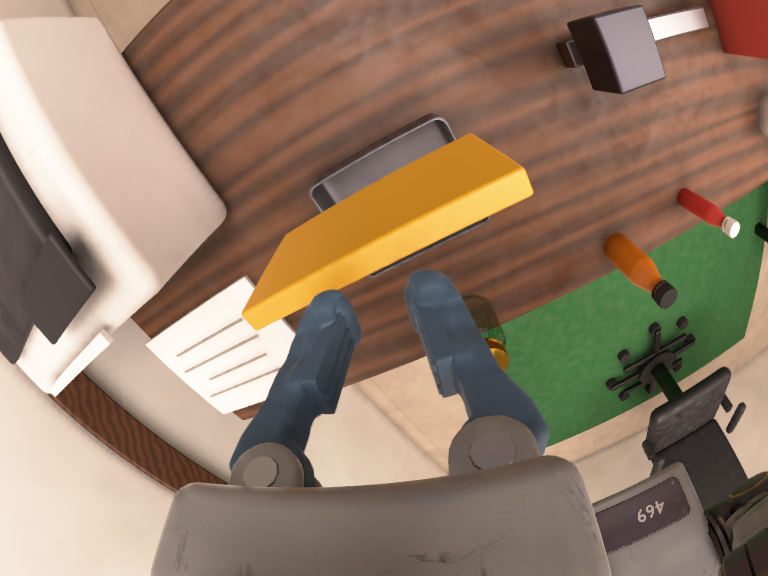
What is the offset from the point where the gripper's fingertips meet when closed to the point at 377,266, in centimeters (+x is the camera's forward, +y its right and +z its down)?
(3.1, -0.2, -1.6)

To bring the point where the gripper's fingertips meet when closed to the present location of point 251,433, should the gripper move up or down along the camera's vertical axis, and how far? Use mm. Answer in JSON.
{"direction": "down", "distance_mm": 31}

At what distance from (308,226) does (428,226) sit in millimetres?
114

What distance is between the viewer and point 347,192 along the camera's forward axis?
1.209 feet

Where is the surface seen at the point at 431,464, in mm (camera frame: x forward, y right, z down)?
(2065, 316, 1174)

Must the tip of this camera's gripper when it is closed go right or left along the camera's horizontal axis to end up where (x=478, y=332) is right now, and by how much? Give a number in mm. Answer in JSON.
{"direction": "right", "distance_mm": 26}

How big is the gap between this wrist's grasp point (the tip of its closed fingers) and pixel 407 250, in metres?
0.036

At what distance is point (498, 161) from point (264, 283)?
13.9cm

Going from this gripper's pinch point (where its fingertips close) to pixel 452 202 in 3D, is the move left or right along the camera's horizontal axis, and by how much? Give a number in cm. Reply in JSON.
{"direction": "right", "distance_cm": 2.9}

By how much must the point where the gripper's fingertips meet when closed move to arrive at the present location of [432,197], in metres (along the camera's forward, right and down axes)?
(0.028, 0.023, -0.048)

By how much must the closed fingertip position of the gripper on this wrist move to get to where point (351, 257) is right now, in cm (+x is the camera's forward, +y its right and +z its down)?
(2.8, -1.4, -2.0)

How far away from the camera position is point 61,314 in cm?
20.6

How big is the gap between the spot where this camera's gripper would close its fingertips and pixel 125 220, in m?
0.241

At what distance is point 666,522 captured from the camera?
0.705ft

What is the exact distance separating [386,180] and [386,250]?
0.086 m

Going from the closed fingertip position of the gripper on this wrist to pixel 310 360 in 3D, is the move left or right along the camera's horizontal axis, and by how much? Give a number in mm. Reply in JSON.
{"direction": "left", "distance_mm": 20}

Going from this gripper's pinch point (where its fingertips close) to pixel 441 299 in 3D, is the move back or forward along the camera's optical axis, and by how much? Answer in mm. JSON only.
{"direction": "back", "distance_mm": 20}

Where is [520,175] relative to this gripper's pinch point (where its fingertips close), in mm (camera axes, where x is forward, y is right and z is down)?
(6, 57, -53)

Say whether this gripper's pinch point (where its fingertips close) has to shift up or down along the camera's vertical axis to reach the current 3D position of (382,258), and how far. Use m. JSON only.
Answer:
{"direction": "up", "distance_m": 0.020}

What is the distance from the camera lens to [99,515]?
40.7 centimetres
